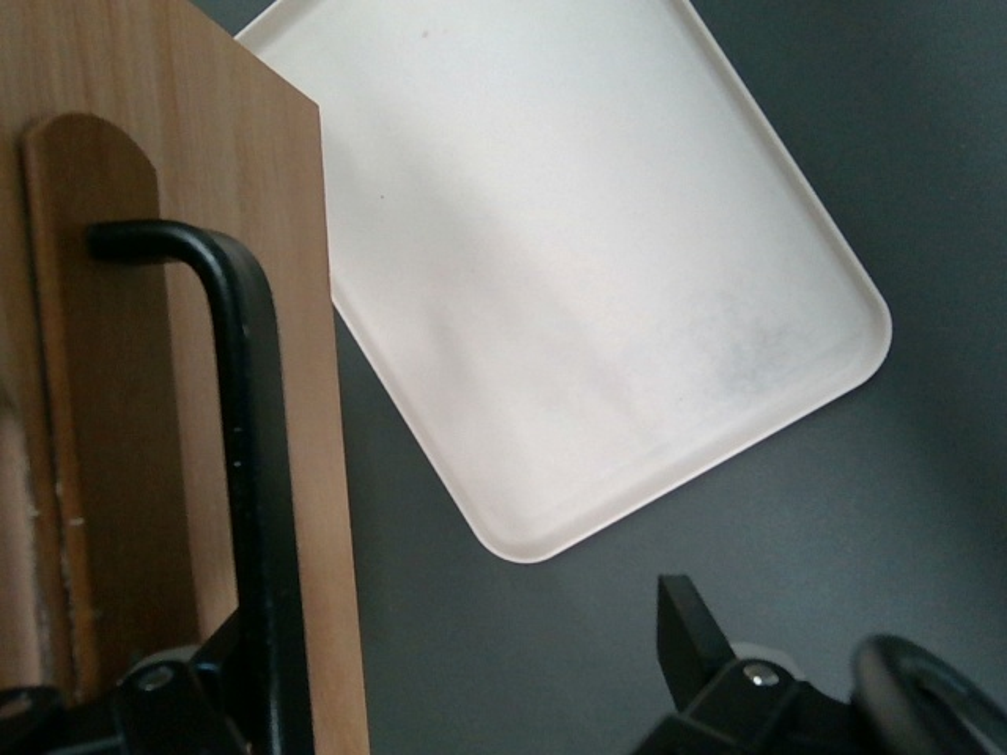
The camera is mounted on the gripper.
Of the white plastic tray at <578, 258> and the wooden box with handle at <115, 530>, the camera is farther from the white plastic tray.
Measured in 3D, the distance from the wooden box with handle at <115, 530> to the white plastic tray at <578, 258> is 0.29 metres.
